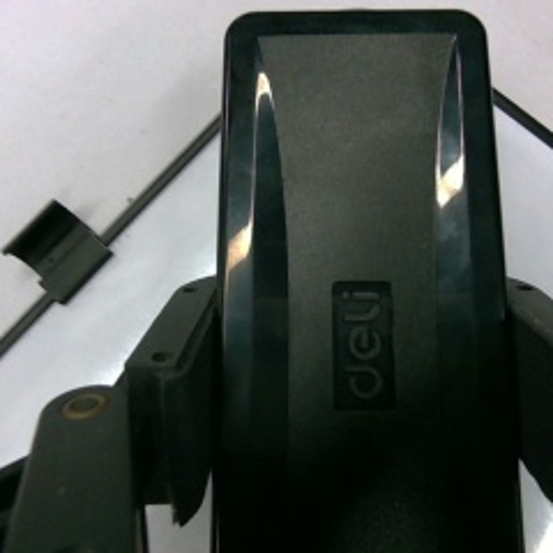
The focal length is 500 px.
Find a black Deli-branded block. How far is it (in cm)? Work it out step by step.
Position in the image: (367, 432)
Edge pixels: (220, 282), (503, 282)
Span in pixels = 503 - 220 = 283 px
Actual span ≈ 4.4 cm
Distance from the camera = focal length * actual span / span in pixels = 500 * 4.4 / 283 = 7.8 cm
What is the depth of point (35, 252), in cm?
11.7
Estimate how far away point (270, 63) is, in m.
0.084
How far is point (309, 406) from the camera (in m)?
0.076
